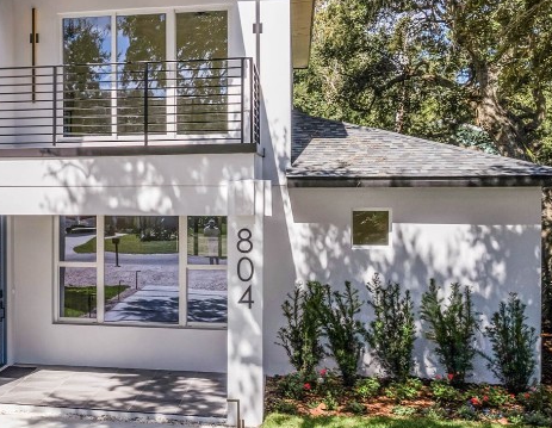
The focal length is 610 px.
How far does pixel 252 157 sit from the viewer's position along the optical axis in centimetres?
834

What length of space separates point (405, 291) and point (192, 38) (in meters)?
5.36

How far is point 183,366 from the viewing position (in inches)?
403

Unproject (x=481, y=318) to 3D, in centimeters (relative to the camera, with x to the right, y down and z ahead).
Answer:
(315, 164, 1048)

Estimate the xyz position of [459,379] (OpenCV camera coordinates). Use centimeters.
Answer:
(274, 254, 1019)

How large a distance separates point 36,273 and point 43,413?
2.71m

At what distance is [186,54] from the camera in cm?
991

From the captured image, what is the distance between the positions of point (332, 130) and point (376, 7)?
6278mm

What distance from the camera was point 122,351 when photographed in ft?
33.5

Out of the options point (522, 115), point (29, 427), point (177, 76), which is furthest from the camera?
point (522, 115)

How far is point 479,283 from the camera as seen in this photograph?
10444 mm

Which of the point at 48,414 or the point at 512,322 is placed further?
the point at 512,322

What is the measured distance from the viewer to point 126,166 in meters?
8.29

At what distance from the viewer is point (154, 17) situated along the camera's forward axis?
385 inches

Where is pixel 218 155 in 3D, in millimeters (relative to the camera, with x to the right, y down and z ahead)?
(-806, -799, 8267)

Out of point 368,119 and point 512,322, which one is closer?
point 512,322

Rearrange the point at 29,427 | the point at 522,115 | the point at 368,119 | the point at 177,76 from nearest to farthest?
the point at 29,427
the point at 177,76
the point at 522,115
the point at 368,119

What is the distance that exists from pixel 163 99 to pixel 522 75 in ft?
20.0

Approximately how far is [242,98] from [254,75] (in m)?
0.96

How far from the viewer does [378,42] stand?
1895cm

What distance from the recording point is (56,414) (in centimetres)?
817

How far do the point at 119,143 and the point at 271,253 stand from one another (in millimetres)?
3137
